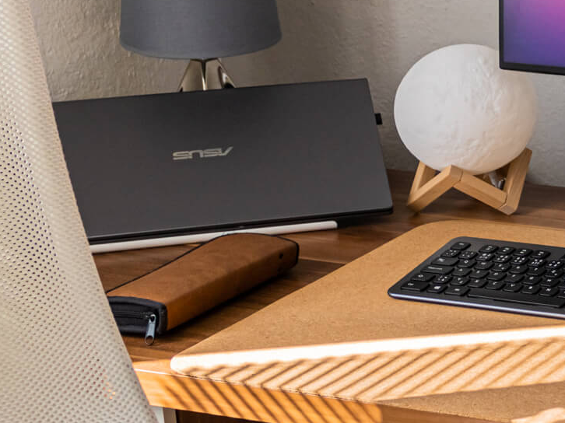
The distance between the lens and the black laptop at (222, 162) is 248 centimeters.
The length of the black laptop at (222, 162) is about 33 centimeters.
